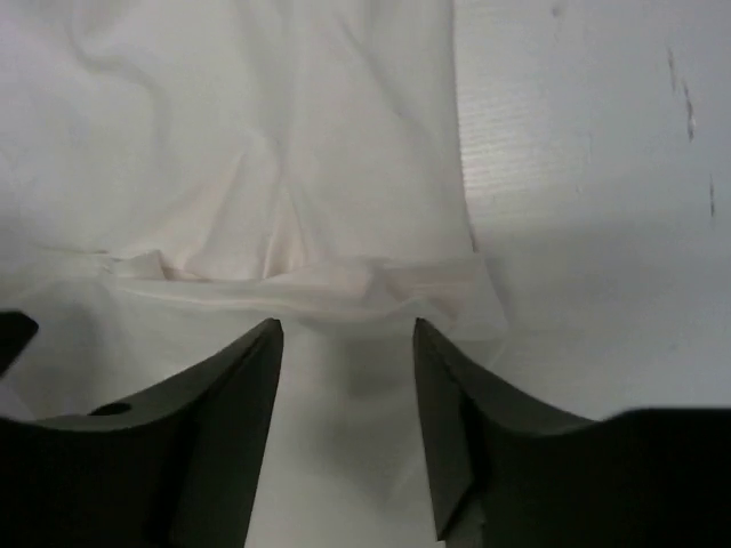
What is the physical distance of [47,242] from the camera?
0.778 ft

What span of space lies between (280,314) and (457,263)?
0.09 metres

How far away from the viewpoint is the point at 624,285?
0.19 meters

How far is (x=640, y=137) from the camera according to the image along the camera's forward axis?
7.12 inches

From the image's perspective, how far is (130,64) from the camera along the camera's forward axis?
215mm

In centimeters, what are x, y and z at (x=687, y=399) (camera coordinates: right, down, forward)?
(13.9, 5.1, 19.1)

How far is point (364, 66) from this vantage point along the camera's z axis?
0.20 m

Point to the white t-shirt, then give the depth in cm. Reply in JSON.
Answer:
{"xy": [227, 113], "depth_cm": 21.0}

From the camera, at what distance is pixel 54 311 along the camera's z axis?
0.796ft

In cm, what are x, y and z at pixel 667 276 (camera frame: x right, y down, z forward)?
(12.7, -0.2, 18.6)

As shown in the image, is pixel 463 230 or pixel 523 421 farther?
pixel 463 230

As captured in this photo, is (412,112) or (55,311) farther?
(55,311)

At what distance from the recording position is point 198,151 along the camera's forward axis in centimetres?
21.6

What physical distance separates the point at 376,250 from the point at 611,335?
110 millimetres

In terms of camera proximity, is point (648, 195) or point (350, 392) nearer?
point (648, 195)

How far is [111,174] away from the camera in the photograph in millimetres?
225

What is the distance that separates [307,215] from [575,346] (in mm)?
135

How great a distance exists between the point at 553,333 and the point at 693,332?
0.06 metres
